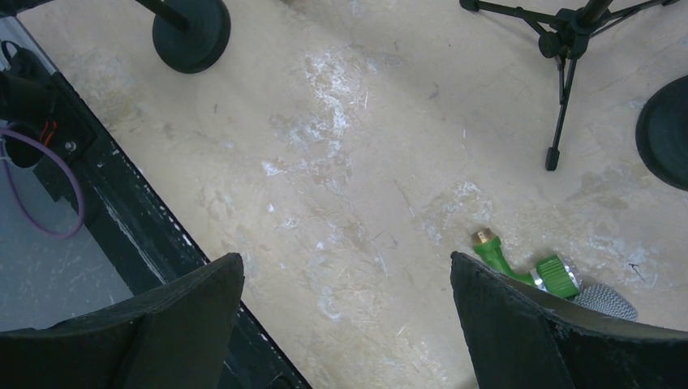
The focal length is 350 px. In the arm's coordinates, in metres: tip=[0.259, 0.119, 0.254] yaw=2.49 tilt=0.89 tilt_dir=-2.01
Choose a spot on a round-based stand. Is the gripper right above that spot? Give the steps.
Round-based stand: pixel (663, 121)
Spot straight below the gripper: (404, 234)
Offset right in the picture ≈ 0.236 m
Offset up in the picture ≈ 0.105 m
Picture right, in the arm's axes = (cos(yaw), sin(yaw)) = (cos(2.49), sin(2.49)) = (-0.795, 0.606)
Picture up, in the arm's axes = (-sin(yaw), cos(yaw)) = (-0.606, -0.795)
Move = offset right × picture right + offset up × picture up = 0.236 × (-0.795, 0.606) + 0.105 × (-0.606, -0.795) = (-0.251, 0.060) m
Target = tip + move = (0.259, 0.119) + (-0.251, 0.060) = (0.008, 0.179) m
Distance to move = √((-0.251)² + 0.060²) = 0.258 m
Lined up (within 0.02 m)? 0.258 ≥ 0.02, so no
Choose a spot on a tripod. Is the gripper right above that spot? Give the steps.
Tripod: pixel (579, 24)
Spot straight below the gripper: (404, 234)
Offset right in the picture ≈ 0.150 m
Offset up in the picture ≈ 0.174 m
Picture right, in the arm's axes = (cos(yaw), sin(yaw)) = (cos(2.49), sin(2.49)) = (-0.795, 0.606)
Picture up, in the arm's axes = (-sin(yaw), cos(yaw)) = (-0.606, -0.795)
Move = offset right × picture right + offset up × picture up = 0.150 × (-0.795, 0.606) + 0.174 × (-0.606, -0.795) = (-0.225, -0.047) m
Target = tip + move = (0.259, 0.119) + (-0.225, -0.047) = (0.034, 0.072) m
Distance to move = √((-0.225)² + (-0.047)²) = 0.230 m
Lined up (within 0.02 m)? 0.230 ≥ 0.02, so no
